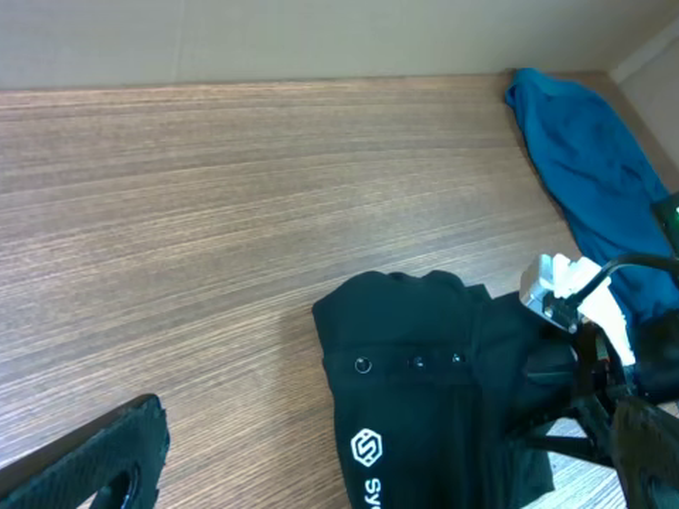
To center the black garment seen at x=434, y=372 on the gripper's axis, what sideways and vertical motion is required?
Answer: right 1.3 in, then down 6.2 in
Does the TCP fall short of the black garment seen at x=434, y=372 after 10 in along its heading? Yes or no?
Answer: no
